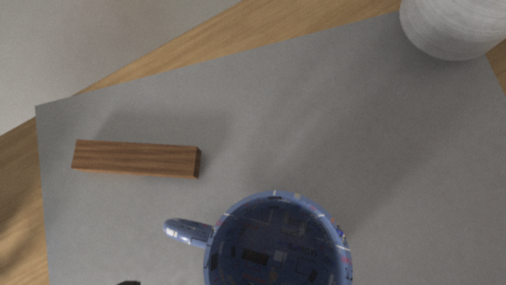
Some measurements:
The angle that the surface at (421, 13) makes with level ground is 89°.
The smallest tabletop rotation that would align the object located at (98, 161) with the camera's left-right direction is 4°.
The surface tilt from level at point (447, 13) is 89°.
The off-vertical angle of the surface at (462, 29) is 1°.
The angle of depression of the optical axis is 76°.
